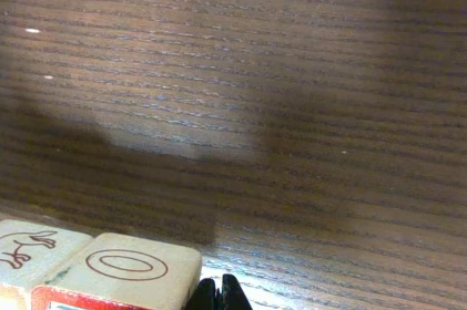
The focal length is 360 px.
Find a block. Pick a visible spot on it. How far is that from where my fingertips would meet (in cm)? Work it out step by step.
Where the fingertips would meet: at (207, 307), depth ≈ 9.5 cm
Block: at (109, 300), depth ≈ 7.4 cm
Ahead = object depth − fingertip depth = 7.4 − 9.5 = -2.1 cm
Right of the fingertips ≈ -2.0 cm
Down from the fingertips ≈ -0.9 cm
Distance = √(ahead² + right² + down²) = √((-2.1)² + (-2.0)² + (-0.9)²) = 3.0 cm
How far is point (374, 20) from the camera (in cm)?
11.0
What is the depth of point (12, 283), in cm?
7.8
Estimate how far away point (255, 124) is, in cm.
11.9
